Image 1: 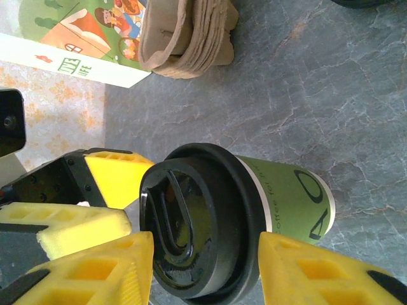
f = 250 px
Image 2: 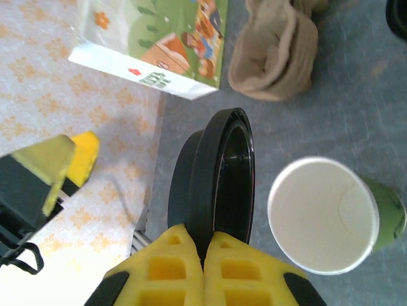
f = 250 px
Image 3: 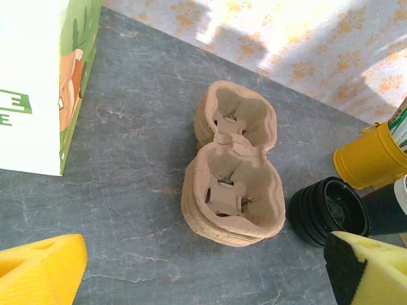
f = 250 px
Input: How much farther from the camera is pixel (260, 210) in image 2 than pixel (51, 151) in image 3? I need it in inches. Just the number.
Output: 5.9
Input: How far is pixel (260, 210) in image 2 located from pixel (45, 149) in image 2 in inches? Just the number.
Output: 11.4
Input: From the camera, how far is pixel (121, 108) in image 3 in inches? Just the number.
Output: 13.7
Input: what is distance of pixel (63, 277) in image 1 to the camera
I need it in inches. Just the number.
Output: 2.4
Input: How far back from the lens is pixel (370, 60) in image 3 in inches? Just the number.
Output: 21.2
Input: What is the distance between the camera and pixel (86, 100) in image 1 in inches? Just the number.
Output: 27.2
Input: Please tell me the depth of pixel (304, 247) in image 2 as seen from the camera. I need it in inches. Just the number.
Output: 8.0
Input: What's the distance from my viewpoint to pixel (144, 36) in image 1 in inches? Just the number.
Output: 11.4
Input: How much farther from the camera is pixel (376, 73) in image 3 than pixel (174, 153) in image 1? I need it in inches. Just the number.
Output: 16.4
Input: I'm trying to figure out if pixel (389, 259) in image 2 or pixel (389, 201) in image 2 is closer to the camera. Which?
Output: pixel (389, 201) in image 2
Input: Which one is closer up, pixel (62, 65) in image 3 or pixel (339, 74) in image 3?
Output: pixel (62, 65) in image 3
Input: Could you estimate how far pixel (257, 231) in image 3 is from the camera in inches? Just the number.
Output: 9.6
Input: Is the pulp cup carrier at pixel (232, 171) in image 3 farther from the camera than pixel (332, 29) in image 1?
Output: Yes
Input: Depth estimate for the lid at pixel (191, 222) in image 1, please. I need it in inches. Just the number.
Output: 4.8
